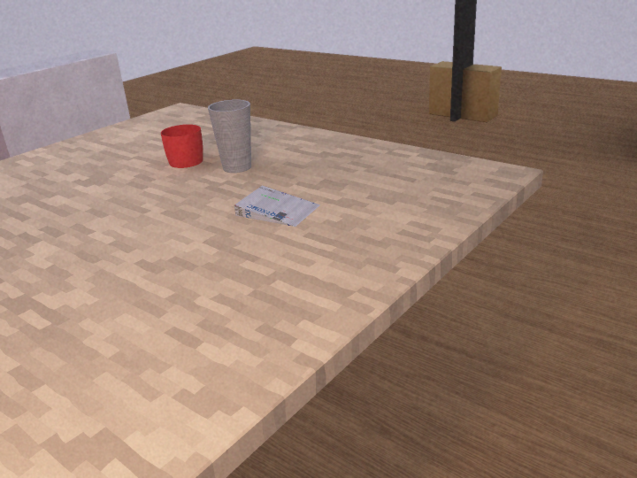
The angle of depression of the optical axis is 28 deg.
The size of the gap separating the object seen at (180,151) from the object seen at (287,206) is 192 millimetres.
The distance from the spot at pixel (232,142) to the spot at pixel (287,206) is 185 millimetres.
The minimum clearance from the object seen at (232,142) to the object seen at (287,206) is 109 millimetres.
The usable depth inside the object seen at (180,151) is 50 millimetres.
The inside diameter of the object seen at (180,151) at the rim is 66 millimetres.
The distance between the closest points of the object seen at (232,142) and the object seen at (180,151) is 41 millimetres.
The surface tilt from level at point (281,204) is 10 deg.
